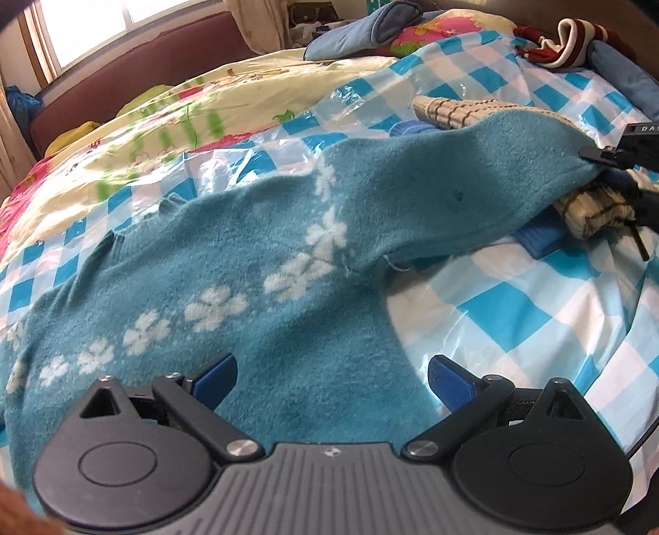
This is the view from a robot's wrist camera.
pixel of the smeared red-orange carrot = not in view
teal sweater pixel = <255, 263>
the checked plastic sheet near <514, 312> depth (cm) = 19.3
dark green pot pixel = no dark green pot in this image
